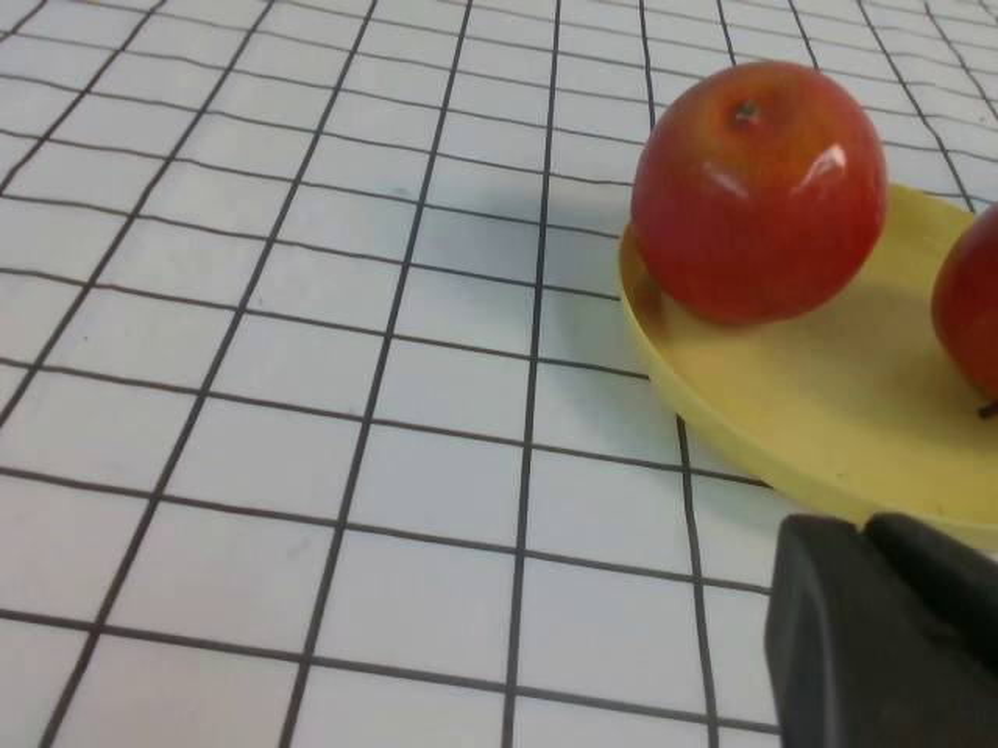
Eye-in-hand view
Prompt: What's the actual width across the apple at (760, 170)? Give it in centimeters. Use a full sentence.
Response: In reality, the apple at (760, 170) is 7.7 cm wide.

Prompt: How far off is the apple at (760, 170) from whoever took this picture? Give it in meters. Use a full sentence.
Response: The apple at (760, 170) has a depth from the camera of 0.279 m.

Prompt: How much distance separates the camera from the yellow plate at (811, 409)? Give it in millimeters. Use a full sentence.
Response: From the lens, the yellow plate at (811, 409) is about 308 mm away.

